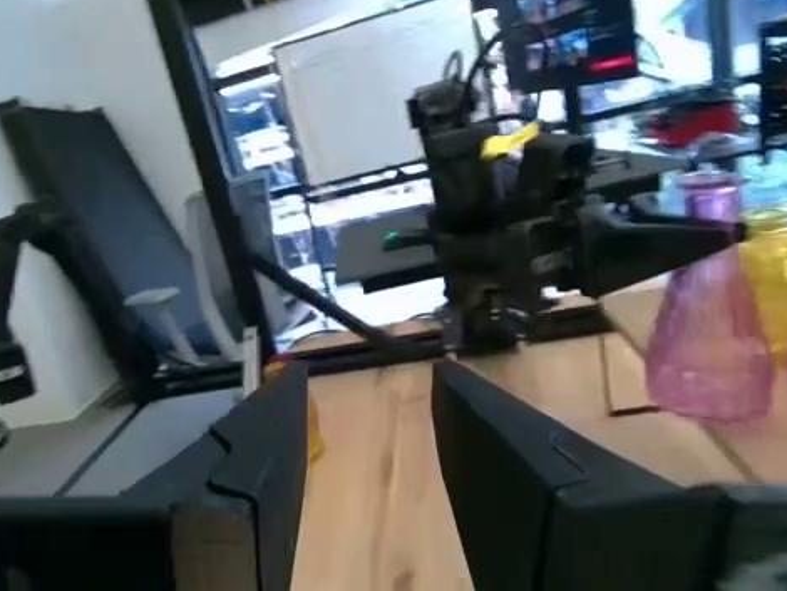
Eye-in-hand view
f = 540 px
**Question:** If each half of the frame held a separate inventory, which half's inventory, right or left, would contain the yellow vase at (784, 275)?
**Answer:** right

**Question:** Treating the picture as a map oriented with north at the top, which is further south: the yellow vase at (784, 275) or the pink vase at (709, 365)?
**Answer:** the pink vase

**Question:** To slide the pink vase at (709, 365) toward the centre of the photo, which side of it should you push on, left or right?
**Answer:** right

